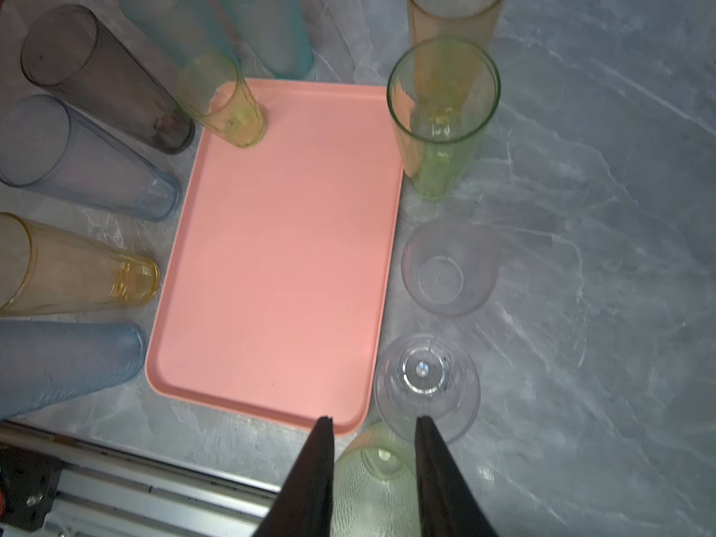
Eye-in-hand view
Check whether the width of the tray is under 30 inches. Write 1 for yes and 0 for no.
1

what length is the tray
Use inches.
15.2 inches or so.

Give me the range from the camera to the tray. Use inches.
Estimated at 13.9 inches.

